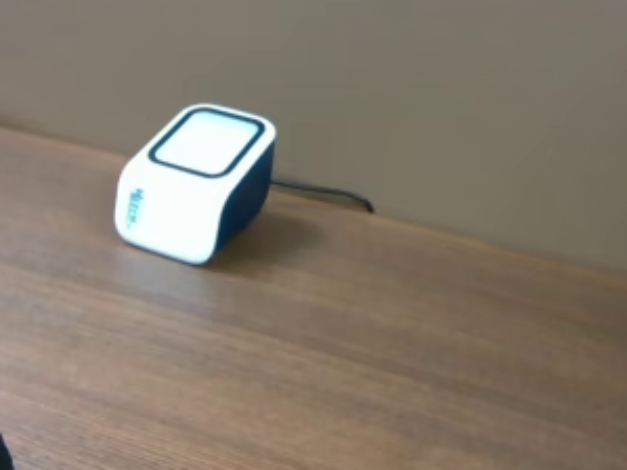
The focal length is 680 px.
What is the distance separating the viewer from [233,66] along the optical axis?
636mm

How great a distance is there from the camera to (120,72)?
2.214 ft

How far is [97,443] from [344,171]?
1.211ft

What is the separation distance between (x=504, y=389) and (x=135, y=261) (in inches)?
11.08

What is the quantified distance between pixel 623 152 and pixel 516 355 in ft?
0.72

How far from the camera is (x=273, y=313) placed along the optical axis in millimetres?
479

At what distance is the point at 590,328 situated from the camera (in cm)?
51.2

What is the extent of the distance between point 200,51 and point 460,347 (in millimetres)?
368

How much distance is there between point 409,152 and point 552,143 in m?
0.13

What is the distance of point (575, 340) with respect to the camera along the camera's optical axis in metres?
0.49

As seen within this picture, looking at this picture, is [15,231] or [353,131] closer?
[15,231]

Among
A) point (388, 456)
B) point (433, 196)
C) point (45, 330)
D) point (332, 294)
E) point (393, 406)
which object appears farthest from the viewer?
point (433, 196)

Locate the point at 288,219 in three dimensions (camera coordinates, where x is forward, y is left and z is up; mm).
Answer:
(620, 22, 14)

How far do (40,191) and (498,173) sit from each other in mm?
406

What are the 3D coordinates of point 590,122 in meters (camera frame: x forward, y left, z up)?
(0.563, -0.234, 0.095)

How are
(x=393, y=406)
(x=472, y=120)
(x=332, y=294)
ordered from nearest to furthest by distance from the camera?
1. (x=393, y=406)
2. (x=332, y=294)
3. (x=472, y=120)

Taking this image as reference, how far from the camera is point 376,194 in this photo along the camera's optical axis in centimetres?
64.9

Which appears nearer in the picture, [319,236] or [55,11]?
[319,236]

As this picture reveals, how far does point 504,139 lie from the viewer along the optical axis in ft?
1.94

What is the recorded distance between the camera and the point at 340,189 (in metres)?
0.66

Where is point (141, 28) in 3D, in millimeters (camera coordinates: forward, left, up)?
(648, 163, 196)

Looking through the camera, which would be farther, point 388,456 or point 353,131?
point 353,131

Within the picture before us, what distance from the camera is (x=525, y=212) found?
614 mm
